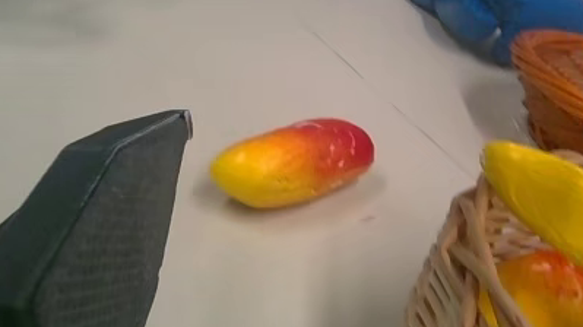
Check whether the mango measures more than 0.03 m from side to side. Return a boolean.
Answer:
true
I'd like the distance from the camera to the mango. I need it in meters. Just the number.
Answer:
0.326
